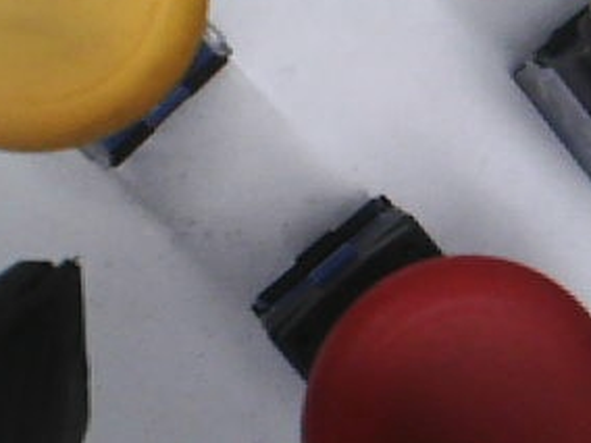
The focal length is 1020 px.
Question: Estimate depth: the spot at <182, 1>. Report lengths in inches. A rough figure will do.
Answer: I'd say 4 in.

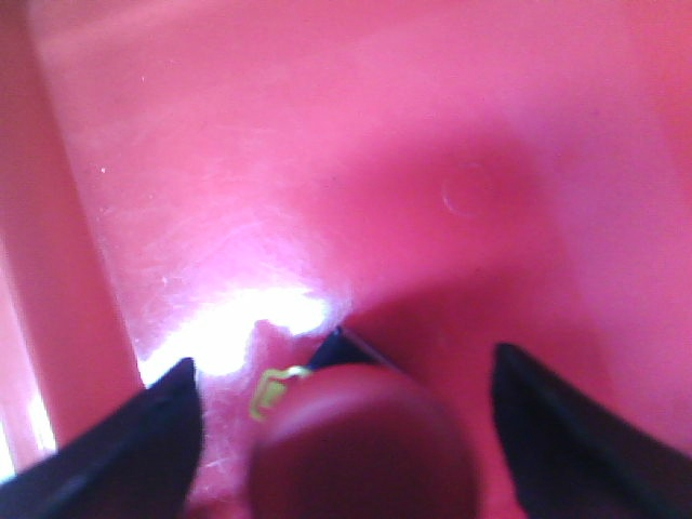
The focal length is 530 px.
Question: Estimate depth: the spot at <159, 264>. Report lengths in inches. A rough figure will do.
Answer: I'd say 6 in.

